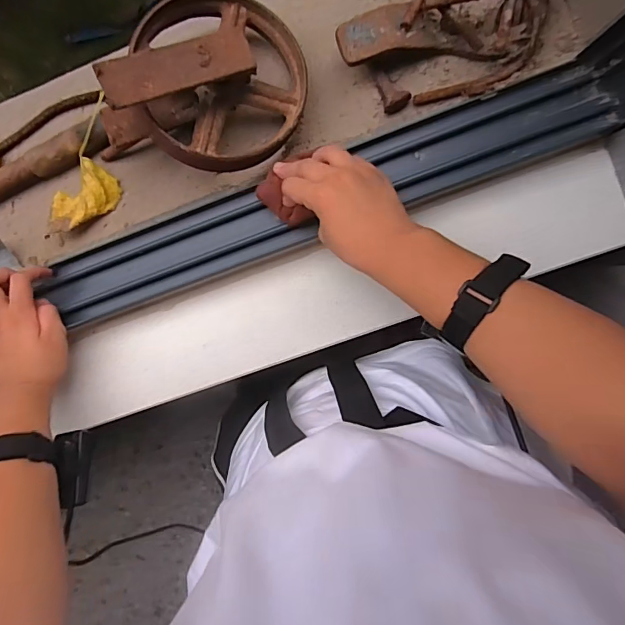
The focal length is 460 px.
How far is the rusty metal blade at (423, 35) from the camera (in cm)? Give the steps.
Opposite edges: (343, 59), (503, 54)
True span ~ 16.4 cm
Apparent span = sqrt((503 - 343)**2 + (59 - 54)**2) = 160 px
Depth = focal length * true span / apparent span = 460 * 16.4 / 160 = 47.1 cm
